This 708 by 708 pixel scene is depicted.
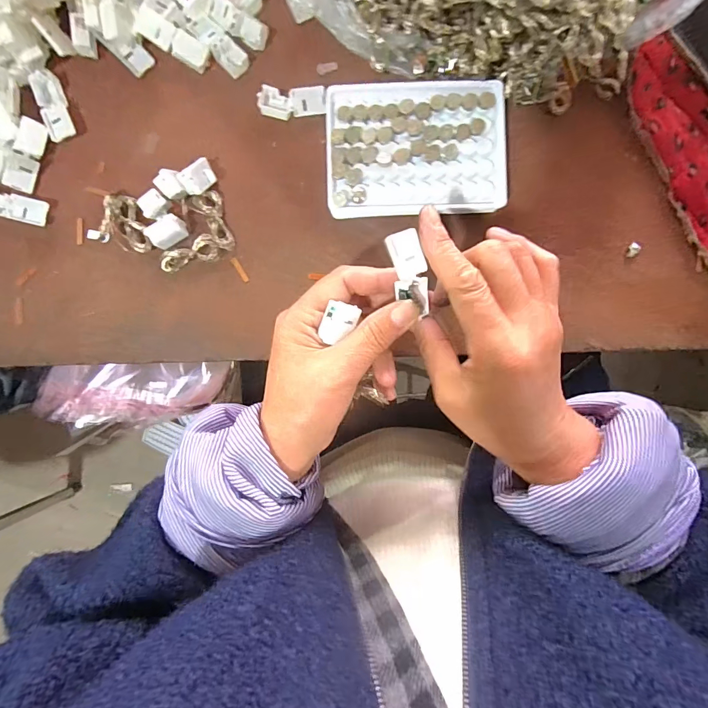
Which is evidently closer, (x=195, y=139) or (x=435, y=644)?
(x=435, y=644)

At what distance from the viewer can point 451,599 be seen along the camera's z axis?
0.789 feet

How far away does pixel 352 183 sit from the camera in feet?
0.94

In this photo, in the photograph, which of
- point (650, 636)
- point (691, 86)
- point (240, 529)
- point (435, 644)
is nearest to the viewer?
point (650, 636)

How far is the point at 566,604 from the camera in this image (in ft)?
0.68

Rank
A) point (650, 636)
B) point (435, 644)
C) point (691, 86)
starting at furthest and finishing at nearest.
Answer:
point (691, 86) → point (435, 644) → point (650, 636)

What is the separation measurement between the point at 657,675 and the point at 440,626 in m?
0.10

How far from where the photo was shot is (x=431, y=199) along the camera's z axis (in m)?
0.29

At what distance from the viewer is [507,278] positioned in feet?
0.71

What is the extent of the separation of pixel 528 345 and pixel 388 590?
0.561ft

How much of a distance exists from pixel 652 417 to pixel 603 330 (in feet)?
0.32

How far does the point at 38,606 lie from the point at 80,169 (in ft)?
1.07

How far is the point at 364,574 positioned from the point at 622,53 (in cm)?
42.6

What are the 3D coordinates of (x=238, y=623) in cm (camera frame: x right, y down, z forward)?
(-5.8, 13.6, 20.2)

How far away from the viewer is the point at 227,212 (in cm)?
31.5

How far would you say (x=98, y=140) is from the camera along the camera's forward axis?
0.32m

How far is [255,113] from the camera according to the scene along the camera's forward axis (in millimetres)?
317

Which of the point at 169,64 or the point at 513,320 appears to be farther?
the point at 169,64

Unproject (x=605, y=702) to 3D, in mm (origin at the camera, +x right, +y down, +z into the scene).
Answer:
(109, 151, 176)

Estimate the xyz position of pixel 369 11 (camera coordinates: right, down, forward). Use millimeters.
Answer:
(12, -269, 297)

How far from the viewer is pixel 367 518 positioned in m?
0.32

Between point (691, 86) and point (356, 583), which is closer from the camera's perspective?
point (356, 583)

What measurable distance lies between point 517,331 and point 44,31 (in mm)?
416
